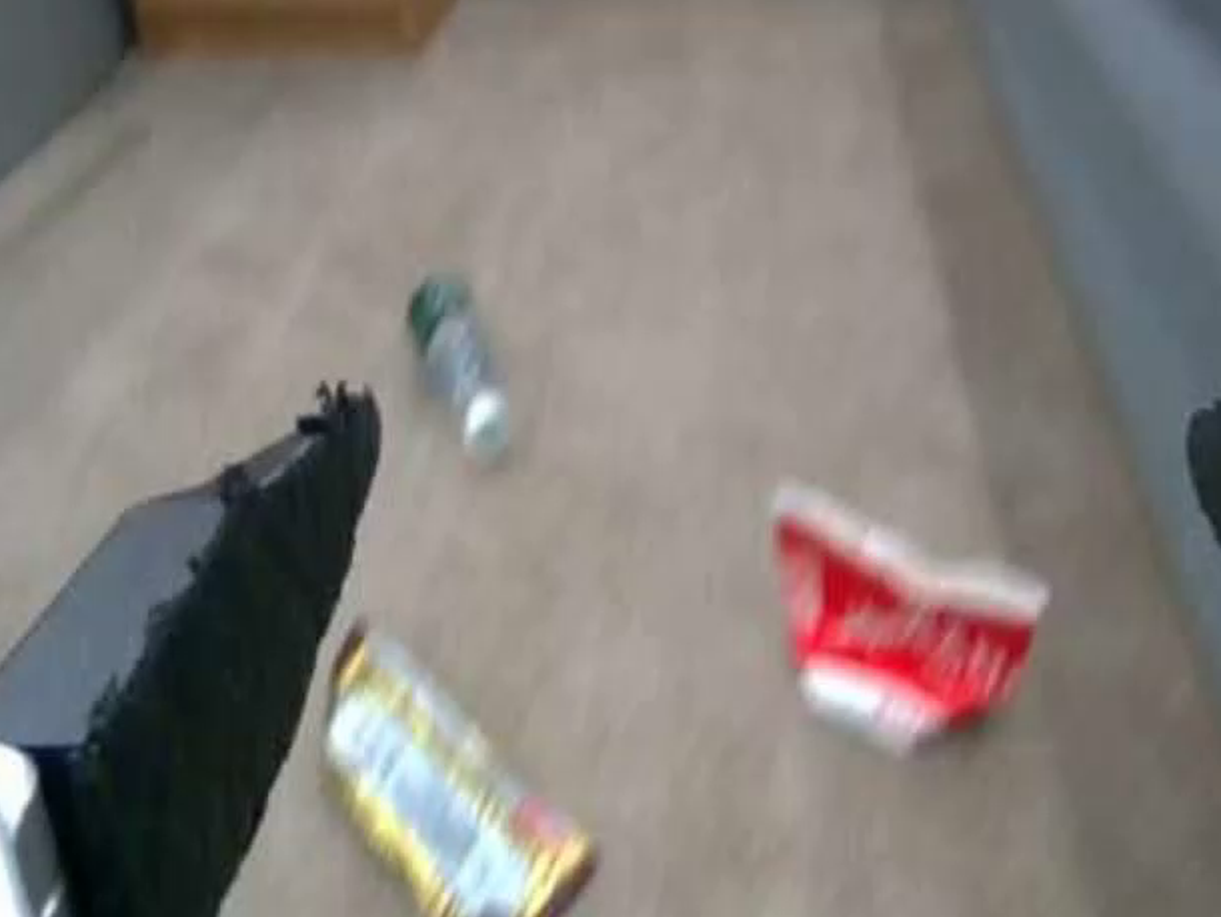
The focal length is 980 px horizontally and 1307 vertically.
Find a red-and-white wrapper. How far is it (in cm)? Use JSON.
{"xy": [911, 641], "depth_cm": 58.2}
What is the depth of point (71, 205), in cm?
108.4
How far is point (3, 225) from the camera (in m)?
1.056
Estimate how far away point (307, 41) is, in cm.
139.4
